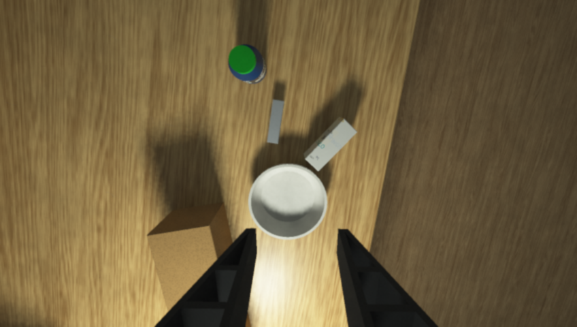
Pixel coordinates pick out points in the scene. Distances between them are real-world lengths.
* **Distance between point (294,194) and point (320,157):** 0.084 meters
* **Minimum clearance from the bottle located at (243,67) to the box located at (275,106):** 0.032 meters
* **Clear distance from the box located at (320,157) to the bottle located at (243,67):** 0.121 meters
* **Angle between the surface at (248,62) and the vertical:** 90°
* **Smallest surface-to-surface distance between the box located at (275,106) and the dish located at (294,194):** 0.030 meters
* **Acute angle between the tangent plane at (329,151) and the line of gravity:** 90°
